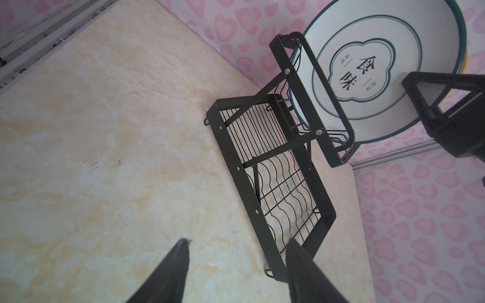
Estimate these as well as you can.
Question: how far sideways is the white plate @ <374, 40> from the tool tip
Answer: right by 19.7 cm

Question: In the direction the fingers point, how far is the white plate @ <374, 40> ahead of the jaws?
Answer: 21.2 cm

